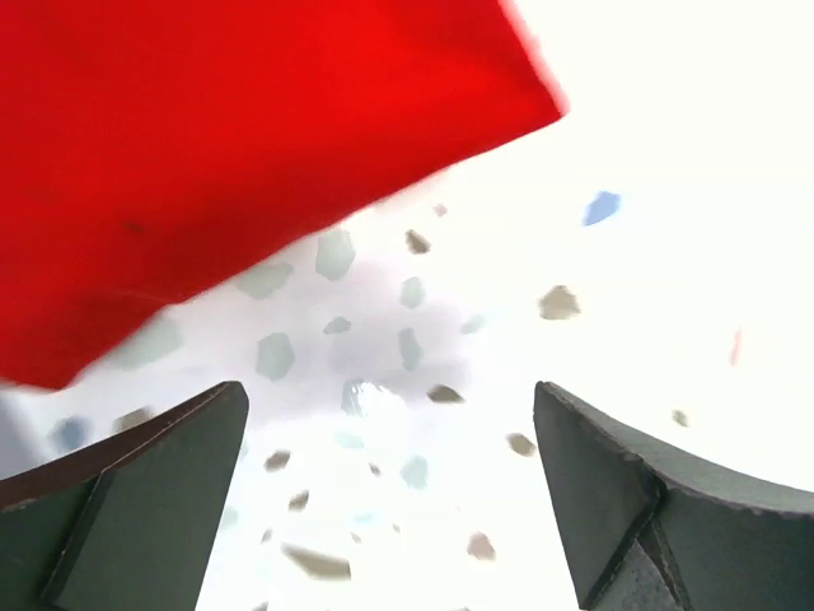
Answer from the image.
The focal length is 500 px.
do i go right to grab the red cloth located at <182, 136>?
No.
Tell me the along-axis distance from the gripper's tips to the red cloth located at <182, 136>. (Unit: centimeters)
8 centimeters.
